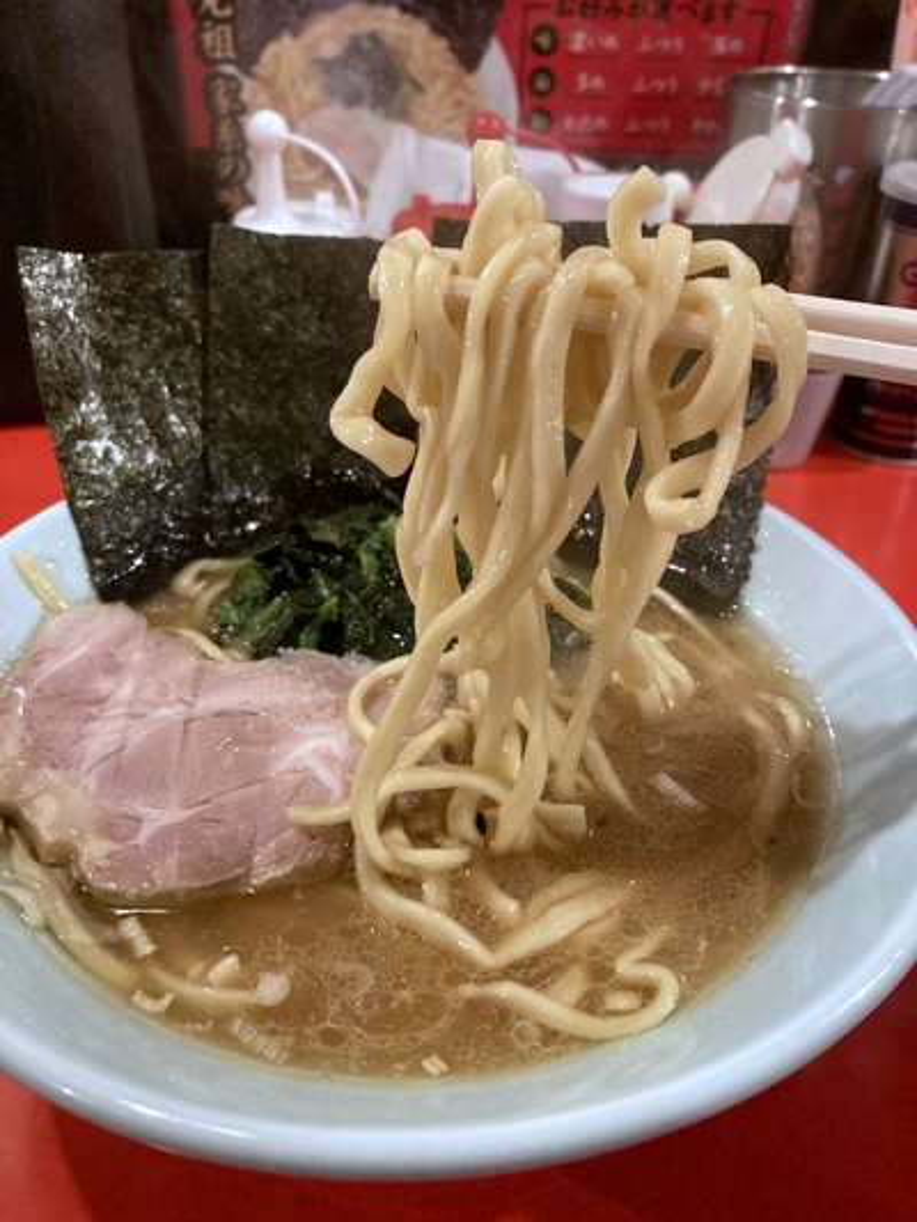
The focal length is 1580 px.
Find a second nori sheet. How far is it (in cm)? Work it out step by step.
Pixel: (124, 406)
Edges: (106, 255), (147, 590)
Size in the image = √((147 - 106)² + (590 - 255)²) = 337 px
Real size ≈ 8.0 cm
Depth = focal length × real size / size in the image = 1580 × 8.0 / 337 = 37.5 cm
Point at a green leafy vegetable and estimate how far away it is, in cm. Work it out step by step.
Pixel: (324, 590)
Edges: (216, 624), (397, 565)
Size in the image = √((397 - 216)² + (624 - 565)²) = 190 px
Real size ≈ 4.5 cm
Depth = focal length × real size / size in the image = 1580 × 4.5 / 190 = 37.4 cm
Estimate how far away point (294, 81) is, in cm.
49.4
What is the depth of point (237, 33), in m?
0.480
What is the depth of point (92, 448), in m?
0.373
